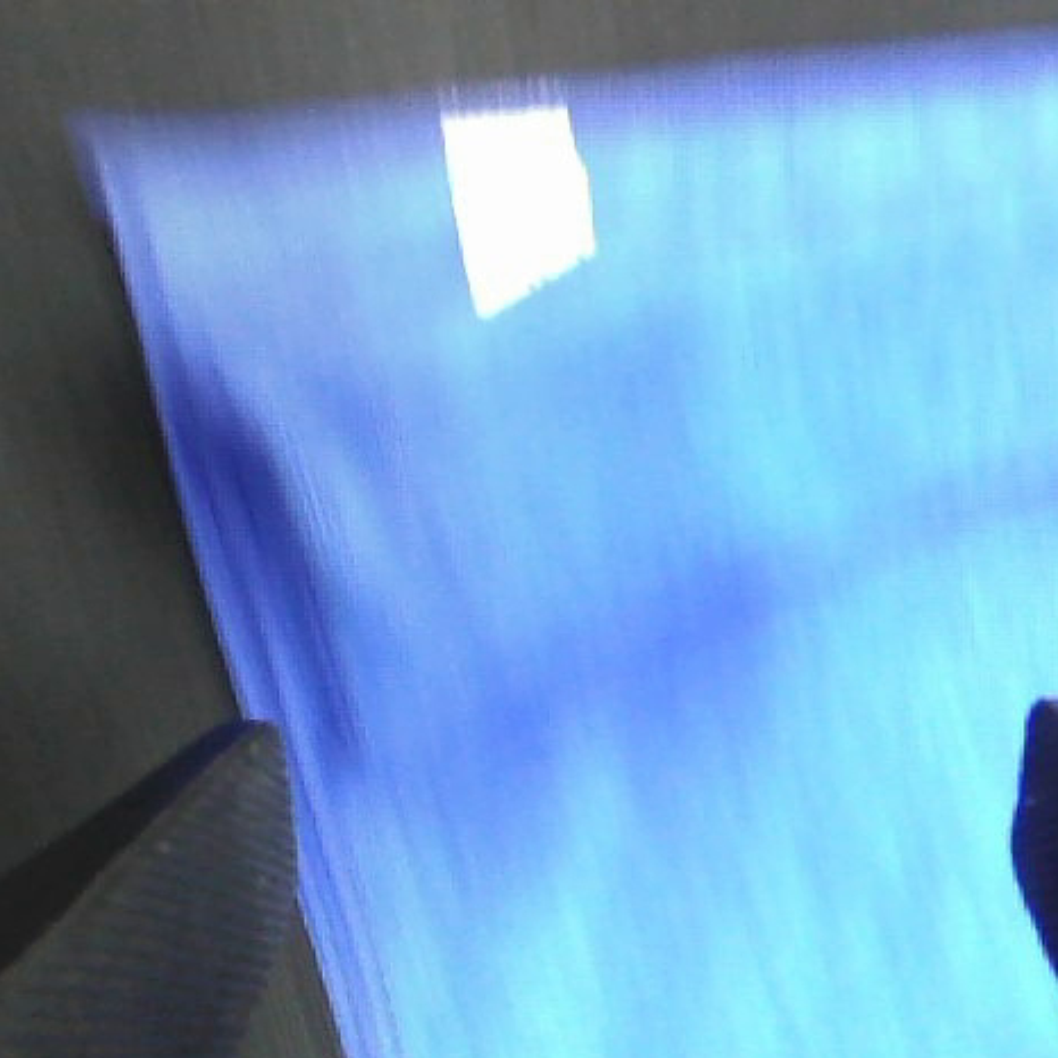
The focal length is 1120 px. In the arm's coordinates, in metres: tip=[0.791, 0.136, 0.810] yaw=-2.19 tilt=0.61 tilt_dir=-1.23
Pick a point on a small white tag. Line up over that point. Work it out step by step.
Small white tag: pixel (518, 212)
Where the gripper would land: (462, 729)
Gap right in the image ≈ 0.007 m
Gap up in the image ≈ 0.095 m
Image right, in the arm's axes = (cos(yaw), sin(yaw)) = (cos(-2.19), sin(-2.19)) = (-0.580, -0.814)
Image up, in the arm's axes = (-sin(yaw), cos(yaw)) = (0.814, -0.580)
Move = gap right × image right + gap up × image up = 0.007 × (-0.580, -0.814) + 0.095 × (0.814, -0.580) = (0.073, -0.061) m
Goal = tip + move = (0.791, 0.136) + (0.073, -0.061) = (0.864, 0.075) m
Length of the move = √(0.073² + (-0.061)²) = 0.095 m
Already lined up (within 0.02 m)? 0.095 ≥ 0.02, so no
